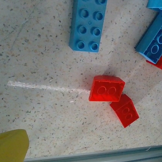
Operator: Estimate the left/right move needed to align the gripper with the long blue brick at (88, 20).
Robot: 14 mm to the left
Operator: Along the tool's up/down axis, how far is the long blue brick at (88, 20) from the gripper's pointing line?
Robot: 61 mm up
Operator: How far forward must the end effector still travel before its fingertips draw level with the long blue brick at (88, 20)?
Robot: approx. 103 mm
